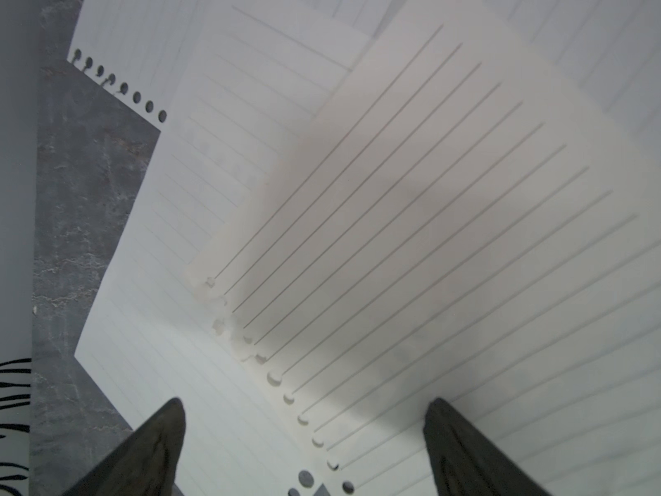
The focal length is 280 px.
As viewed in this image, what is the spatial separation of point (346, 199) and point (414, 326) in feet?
0.159

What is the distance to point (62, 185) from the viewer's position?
14.7cm

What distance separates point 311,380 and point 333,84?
0.106m

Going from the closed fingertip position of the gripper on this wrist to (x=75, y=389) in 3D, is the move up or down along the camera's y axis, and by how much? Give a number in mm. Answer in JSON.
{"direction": "down", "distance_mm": 28}

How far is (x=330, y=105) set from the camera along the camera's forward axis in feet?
0.337

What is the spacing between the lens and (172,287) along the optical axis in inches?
5.03

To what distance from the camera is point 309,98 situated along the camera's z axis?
105mm

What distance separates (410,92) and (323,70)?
33 mm

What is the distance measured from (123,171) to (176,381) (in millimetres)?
103

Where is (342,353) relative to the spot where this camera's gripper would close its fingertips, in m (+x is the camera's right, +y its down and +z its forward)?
(0.012, -0.013, 0.012)

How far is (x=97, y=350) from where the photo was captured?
144 mm

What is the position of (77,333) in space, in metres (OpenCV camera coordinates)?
(-0.149, 0.047, 0.150)

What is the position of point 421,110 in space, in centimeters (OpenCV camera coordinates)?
(2.9, -4.2, 9.5)

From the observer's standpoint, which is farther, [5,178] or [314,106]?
[5,178]

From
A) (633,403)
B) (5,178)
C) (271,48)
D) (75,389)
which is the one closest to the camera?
(633,403)

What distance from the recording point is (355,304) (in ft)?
0.342

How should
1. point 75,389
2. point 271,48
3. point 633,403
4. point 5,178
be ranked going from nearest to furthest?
1. point 633,403
2. point 271,48
3. point 75,389
4. point 5,178

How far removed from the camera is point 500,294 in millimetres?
92

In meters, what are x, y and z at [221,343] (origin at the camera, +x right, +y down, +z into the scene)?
(-0.050, 0.041, 0.122)

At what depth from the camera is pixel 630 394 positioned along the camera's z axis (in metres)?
0.085

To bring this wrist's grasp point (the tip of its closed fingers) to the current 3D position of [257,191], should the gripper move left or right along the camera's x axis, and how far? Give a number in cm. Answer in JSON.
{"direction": "left", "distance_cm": 2.2}

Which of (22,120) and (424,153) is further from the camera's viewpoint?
(22,120)

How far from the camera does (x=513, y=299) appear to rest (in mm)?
91

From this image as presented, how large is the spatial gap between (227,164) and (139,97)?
0.060 metres

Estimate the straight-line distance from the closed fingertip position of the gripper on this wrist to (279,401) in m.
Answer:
0.027

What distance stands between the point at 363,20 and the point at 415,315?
98mm

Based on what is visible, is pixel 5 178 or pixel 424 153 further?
pixel 5 178
